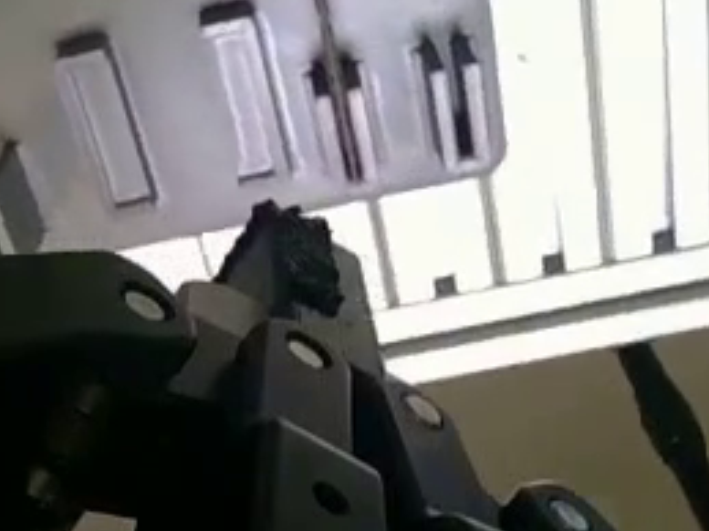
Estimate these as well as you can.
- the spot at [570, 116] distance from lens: 14.7 in.
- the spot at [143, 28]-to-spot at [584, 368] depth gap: 41.1 in.
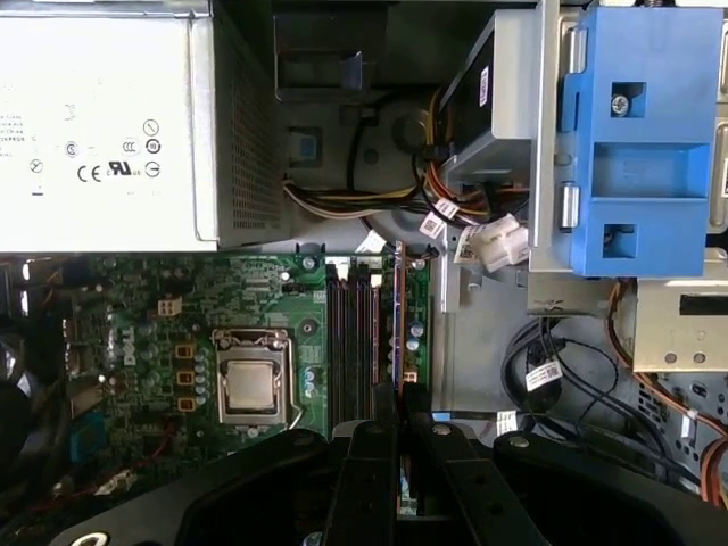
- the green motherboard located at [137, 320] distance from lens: 11.8 in.
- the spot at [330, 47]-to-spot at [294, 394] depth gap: 6.3 in.
